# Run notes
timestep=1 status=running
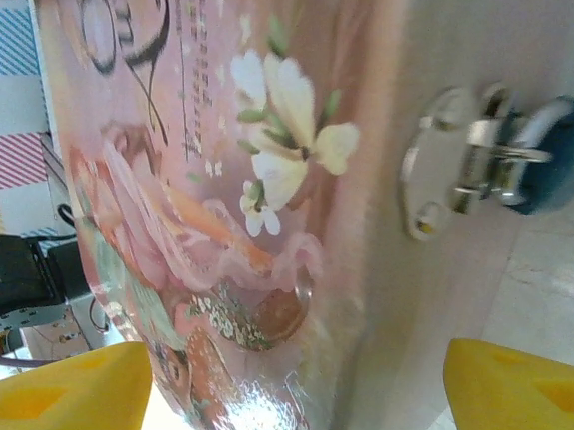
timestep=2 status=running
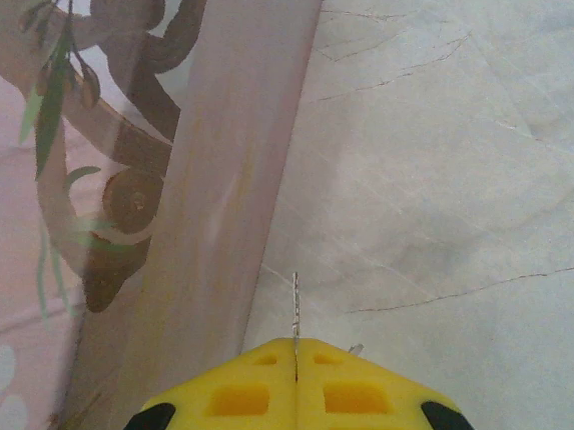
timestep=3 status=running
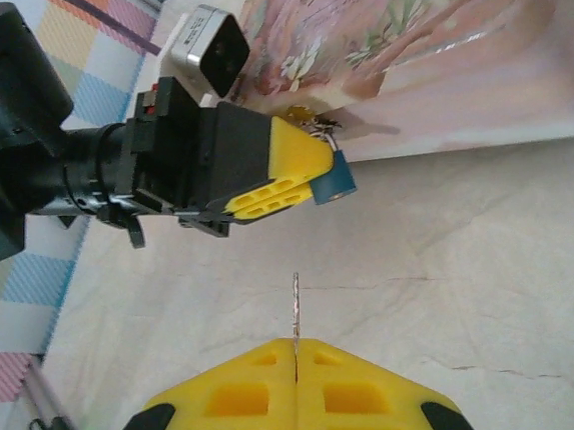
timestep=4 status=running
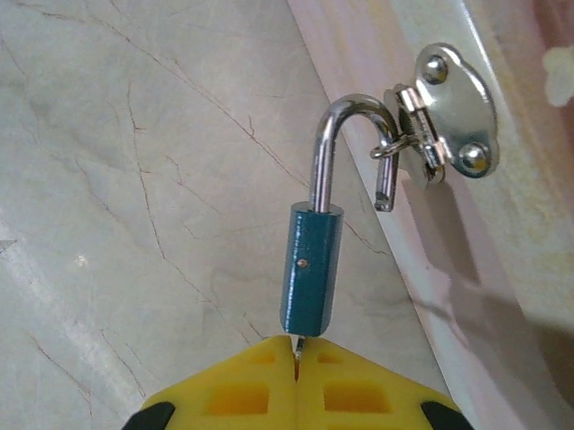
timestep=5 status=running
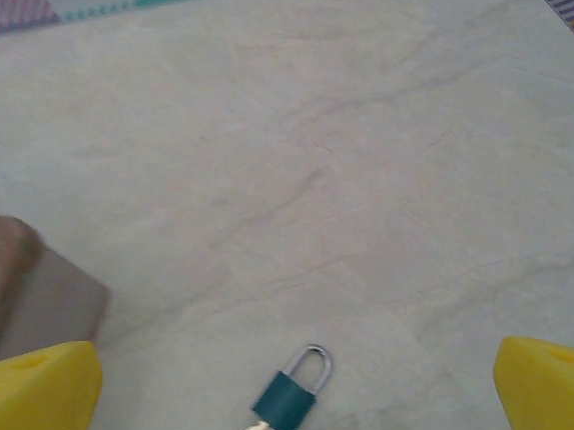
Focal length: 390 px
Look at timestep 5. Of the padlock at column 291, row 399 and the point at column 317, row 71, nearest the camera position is the padlock at column 291, row 399.
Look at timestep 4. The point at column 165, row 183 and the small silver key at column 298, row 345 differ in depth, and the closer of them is the small silver key at column 298, row 345.
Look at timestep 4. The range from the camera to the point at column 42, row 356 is 5 inches.
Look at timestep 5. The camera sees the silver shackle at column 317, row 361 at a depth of 9 inches.
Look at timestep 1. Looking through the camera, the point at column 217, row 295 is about 4 inches away.
